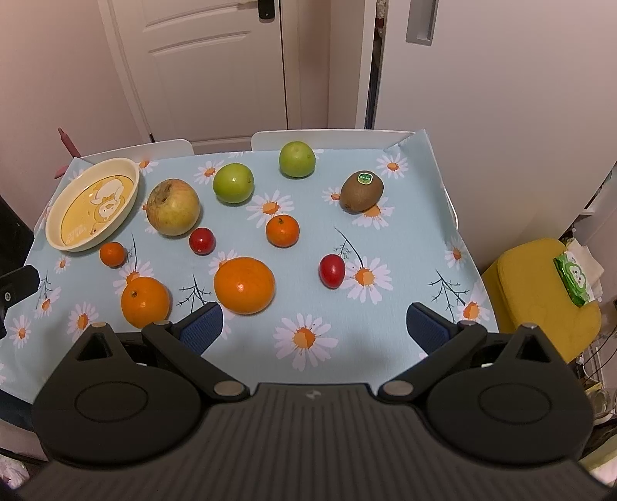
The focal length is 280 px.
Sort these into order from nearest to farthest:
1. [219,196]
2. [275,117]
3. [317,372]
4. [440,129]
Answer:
[317,372], [219,196], [440,129], [275,117]

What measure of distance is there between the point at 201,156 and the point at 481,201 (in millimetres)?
679

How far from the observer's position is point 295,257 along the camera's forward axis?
337 millimetres

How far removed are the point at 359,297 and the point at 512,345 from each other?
0.241 m

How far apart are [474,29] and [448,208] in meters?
0.326

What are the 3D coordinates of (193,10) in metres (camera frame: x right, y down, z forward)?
(-0.492, -0.947, 0.848)

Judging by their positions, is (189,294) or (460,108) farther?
(460,108)

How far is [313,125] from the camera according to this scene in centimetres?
137.2

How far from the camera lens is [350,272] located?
12.74 inches

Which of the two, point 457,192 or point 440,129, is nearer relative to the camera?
point 440,129

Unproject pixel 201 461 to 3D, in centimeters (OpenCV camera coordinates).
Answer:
(-1.8, 3.8, 3.5)

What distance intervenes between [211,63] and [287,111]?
1.457 ft

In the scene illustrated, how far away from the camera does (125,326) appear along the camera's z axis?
10.92 inches

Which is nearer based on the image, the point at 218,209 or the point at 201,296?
the point at 201,296

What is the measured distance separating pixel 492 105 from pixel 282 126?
109.6 cm

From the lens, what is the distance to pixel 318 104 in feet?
4.173

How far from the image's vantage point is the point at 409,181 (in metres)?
0.408

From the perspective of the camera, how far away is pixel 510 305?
2.010ft

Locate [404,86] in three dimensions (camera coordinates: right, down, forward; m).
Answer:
(0.162, -0.262, 0.434)

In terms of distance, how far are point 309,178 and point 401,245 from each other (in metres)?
0.166

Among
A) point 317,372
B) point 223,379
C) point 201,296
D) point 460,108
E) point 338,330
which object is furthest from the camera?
point 460,108

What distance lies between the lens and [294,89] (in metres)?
1.202

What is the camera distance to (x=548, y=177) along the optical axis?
0.583 m
